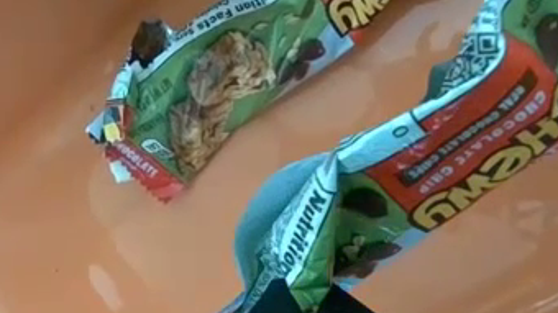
Query: does the red-and-green chewy bar at <494, 92> sit closer to the lens than the spot at <383, 59> does
Return JSON.
Result: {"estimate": true}
Query: Of the spot at <82, 238> and the spot at <517, 261>, which lies nearer to the camera? Return JSON.
Result: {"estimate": "spot at <517, 261>"}
Query: Where along the depth axis is the spot at <10, 89>, counting from the camera, in cm? Return JSON.
Result: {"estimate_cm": 17.6}
Query: How far back from the lens is the spot at <358, 49>, in cm? Return JSON.
Result: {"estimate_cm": 17.0}
Query: What is the depth value of the spot at <401, 84>, in cm? Return JSON.
Result: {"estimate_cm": 16.9}
